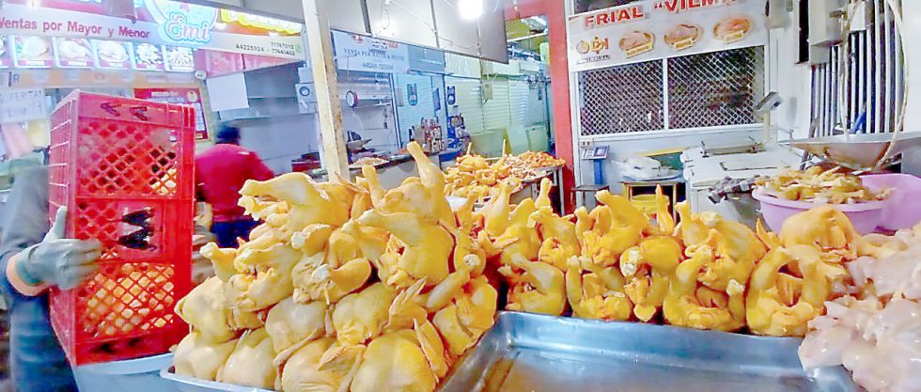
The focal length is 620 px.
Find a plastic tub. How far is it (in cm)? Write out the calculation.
Position in the image: (792, 208)
Edge pixels: (752, 196), (881, 216)
Size in pixels = sqrt((881 - 752)^2 + (216 - 196)^2) = 131 px
Physical size ≈ 41.5 cm
Depth = focal length * physical size / size in pixels = 620 * 41.5 / 131 = 196.4 cm
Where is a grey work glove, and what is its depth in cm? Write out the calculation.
Position in the image: (58, 258)
Edge pixels: (16, 270), (101, 246)
Size in pixels = sqrt((101 - 16)^2 + (270 - 246)^2) = 88 px
Physical size ≈ 22.5 cm
Depth = focal length * physical size / size in pixels = 620 * 22.5 / 88 = 158.5 cm
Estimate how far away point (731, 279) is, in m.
1.342
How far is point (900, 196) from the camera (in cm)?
192.7
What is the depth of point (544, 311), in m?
1.527
